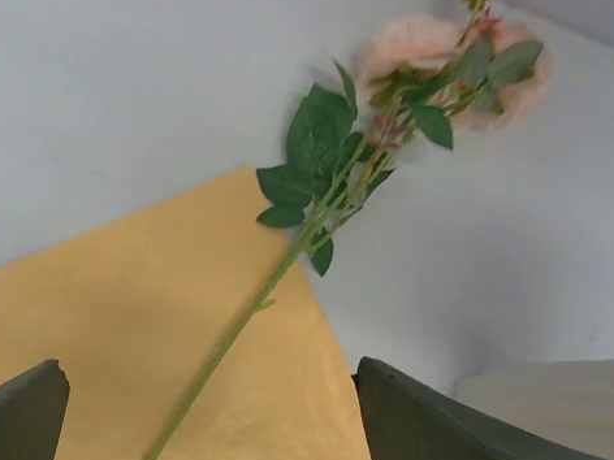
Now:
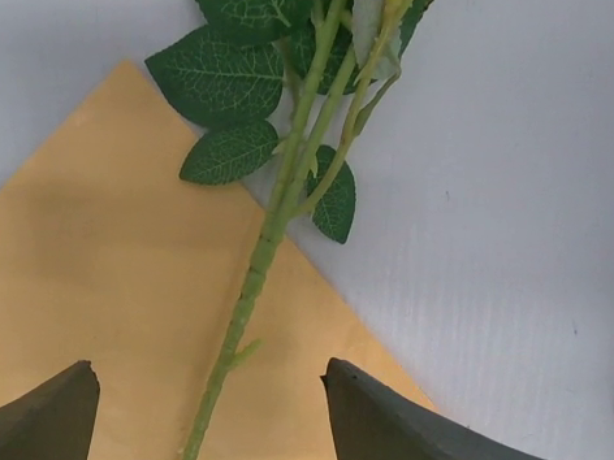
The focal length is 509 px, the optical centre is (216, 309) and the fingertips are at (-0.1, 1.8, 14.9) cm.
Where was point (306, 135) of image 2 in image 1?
[317, 219]
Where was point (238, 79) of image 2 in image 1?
[294, 189]
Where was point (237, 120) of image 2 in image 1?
[289, 204]
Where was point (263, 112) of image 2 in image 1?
[301, 205]
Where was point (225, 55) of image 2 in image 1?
[291, 178]
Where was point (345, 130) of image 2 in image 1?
[334, 223]
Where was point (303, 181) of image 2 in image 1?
[312, 235]
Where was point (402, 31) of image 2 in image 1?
[367, 190]
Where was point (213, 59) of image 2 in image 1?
[285, 178]
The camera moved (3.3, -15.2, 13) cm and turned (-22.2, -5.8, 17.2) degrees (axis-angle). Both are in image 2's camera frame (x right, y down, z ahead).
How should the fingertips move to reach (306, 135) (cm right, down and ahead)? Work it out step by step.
Match in image 1: (317, 219)
Lens distortion: small
With the camera's turn undone = (317, 219) rotated by (22.2, 5.8, -17.2) degrees = (323, -57)
Disparity in y = -57 - 135 = -192 px
Pixels from centre = -57 - 309 = -366 px
Depth = (focal length * move down - pixels from centre * move ahead) / disparity = (509 * (-15.2) - (-366) * 13) / (-192) = (-7736.8 - (-4758)) / (-192) = -2978.8 / (-192) = 15.5 cm
Right of the camera = (x - centre x) * depth / focal length = (306 - 216) * 15.5 / 509 = 2.7 cm
Down from the camera = (y - centre y) * depth / focal length = (135 - 309) * 15.5 / 509 = -5.3 cm
From the fingertips = (right, down, depth) - fingertips = (2.7, -5.3, 15.5) - (-0.1, 1.8, 14.9) = (2.8, -7.1, 0.6) cm
Would closing now pinch that exact spot? no
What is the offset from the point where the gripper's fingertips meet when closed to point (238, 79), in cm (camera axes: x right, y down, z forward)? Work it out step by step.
Match in image 1: (294, 189)
Lens distortion: small
With the camera's turn undone = (294, 189) rotated by (22.2, 5.8, -17.2) degrees = (287, -89)
Disparity in y = -89 - 79 = -168 px
Pixels from centre = -89 - 309 = -398 px
Depth = (focal length * move down - pixels from centre * move ahead) / disparity = (509 * (-15.2) - (-398) * 13) / (-168) = (-7736.8 - (-5174)) / (-168) = -2562.8 / (-168) = 15.3 cm
Right of the camera = (x - centre x) * depth / focal length = (238 - 216) * 15.3 / 509 = 0.7 cm
Down from the camera = (y - centre y) * depth / focal length = (79 - 309) * 15.3 / 509 = -6.9 cm
From the fingertips = (right, down, depth) - fingertips = (0.7, -6.9, 15.3) - (-0.1, 1.8, 14.9) = (0.8, -8.7, 0.4) cm
Would closing now pinch that exact spot? no
